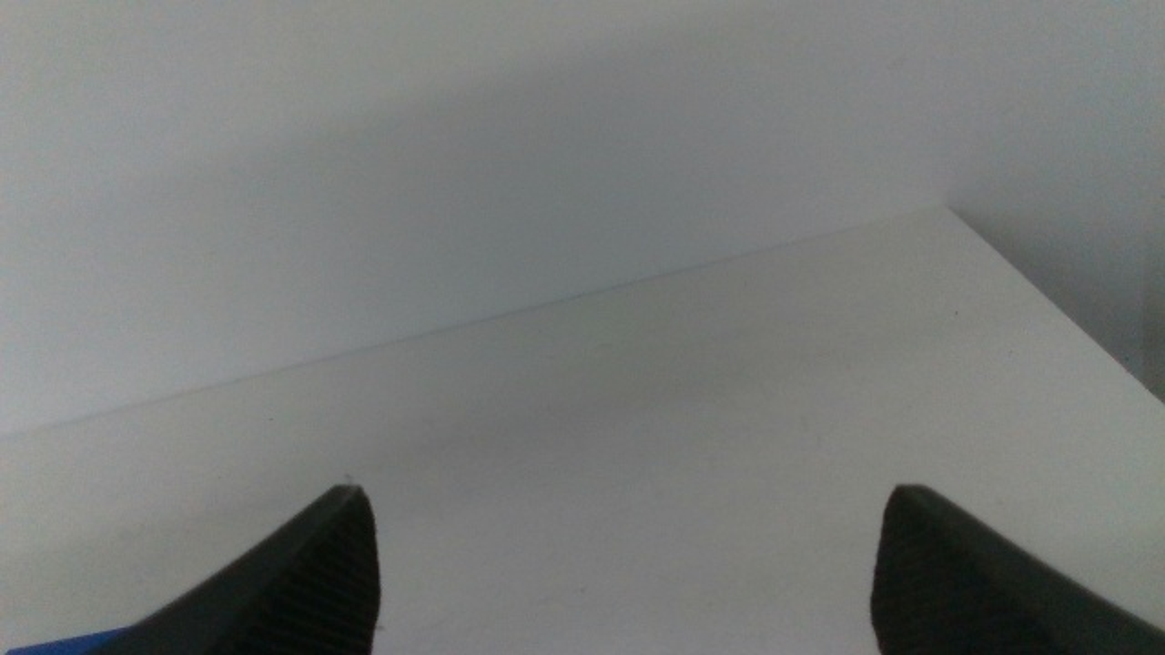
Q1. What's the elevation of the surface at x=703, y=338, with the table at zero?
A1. 0.0 inches

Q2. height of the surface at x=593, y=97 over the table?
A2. 5.9 inches

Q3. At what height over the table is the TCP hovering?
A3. 7.2 inches

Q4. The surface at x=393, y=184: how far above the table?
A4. 5.1 inches

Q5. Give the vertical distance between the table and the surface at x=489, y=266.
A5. 1.8 inches

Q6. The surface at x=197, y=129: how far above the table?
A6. 8.1 inches

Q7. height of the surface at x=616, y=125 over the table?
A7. 5.0 inches

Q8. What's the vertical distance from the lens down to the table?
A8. 10.3 inches

